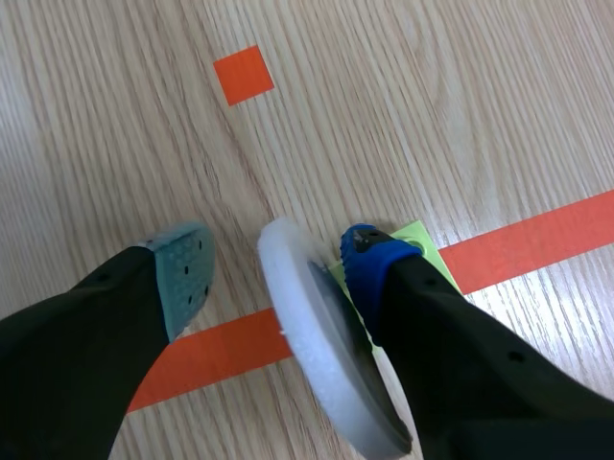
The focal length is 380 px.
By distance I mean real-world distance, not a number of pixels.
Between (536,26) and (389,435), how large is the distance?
176 mm

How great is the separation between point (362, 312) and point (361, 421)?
0.06 meters

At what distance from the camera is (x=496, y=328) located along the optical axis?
3.34 inches

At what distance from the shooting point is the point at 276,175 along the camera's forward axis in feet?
0.50

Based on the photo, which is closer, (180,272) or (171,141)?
(180,272)

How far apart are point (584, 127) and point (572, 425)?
0.15m

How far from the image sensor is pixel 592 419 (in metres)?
0.06

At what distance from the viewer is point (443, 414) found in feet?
0.30

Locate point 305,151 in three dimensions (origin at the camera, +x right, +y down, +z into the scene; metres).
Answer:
(-0.003, -0.031, 0.152)

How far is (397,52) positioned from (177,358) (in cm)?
15.3

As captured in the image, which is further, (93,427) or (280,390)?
(280,390)

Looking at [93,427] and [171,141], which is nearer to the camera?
[93,427]

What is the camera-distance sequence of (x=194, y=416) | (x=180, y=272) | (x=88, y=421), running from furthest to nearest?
(x=194, y=416) > (x=180, y=272) > (x=88, y=421)

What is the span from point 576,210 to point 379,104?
0.303 feet

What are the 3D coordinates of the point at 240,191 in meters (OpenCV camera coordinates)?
(-0.029, -0.015, 0.150)

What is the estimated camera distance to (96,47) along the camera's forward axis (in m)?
0.15

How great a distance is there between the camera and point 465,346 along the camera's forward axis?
3.22 inches

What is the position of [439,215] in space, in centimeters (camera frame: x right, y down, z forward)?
(5.1, -0.5, 15.1)

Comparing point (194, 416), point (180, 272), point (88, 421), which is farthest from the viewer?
point (194, 416)

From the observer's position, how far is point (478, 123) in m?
0.15

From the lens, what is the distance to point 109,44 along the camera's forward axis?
0.505ft

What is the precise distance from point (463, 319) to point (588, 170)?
0.11 m

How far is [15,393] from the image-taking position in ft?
0.21
